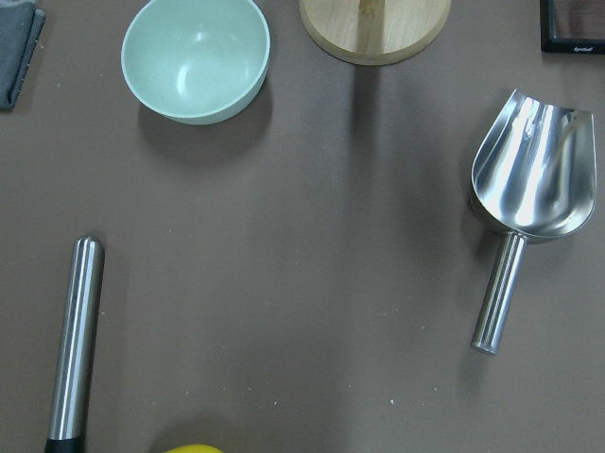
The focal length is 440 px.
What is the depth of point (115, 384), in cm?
38.4
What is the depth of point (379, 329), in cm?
37.3
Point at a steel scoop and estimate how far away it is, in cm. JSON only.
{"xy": [534, 180], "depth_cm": 36.4}
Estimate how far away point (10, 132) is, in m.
0.45
